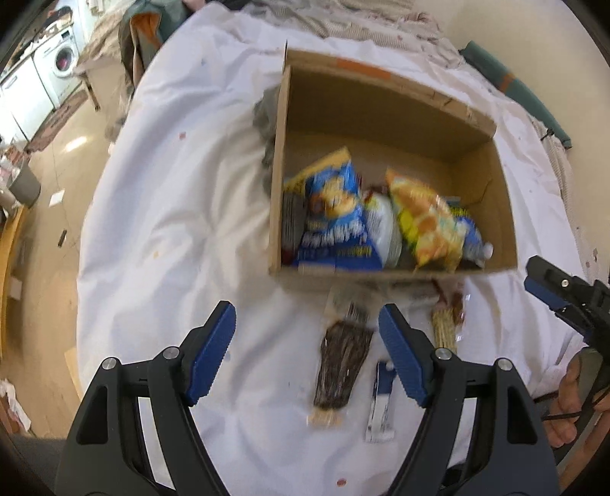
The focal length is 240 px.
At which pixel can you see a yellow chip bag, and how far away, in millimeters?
(427,225), 185 millimeters

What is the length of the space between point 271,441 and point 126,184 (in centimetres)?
32.0

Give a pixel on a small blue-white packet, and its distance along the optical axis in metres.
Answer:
(381, 397), 0.186 metres

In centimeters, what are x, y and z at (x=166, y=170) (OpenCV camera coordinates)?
(-17.5, -9.3, 24.5)

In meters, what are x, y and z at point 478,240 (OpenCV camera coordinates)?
(0.210, -0.005, 0.231)

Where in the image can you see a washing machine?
(65, 57)

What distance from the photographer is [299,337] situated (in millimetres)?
208

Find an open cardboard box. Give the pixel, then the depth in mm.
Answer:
(381, 111), 218 mm

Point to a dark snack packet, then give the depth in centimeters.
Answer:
(341, 366), 19.7 centimeters

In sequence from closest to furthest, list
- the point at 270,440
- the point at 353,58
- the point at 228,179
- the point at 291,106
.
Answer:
the point at 270,440, the point at 291,106, the point at 228,179, the point at 353,58

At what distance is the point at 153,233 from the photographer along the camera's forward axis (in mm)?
219

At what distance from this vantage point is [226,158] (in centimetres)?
26.8

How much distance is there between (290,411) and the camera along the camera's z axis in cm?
17.7

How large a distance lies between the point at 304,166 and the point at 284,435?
28.3 cm

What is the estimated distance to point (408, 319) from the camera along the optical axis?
232 millimetres

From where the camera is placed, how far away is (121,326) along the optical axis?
0.168 meters

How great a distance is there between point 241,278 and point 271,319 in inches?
1.91

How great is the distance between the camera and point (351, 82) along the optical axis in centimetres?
18.1

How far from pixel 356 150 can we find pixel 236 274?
8.02 inches

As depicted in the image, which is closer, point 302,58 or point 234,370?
point 234,370

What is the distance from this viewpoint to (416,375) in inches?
2.58

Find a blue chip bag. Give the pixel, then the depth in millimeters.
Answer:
(336, 225), 182 millimeters

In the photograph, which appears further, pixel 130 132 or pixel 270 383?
pixel 130 132
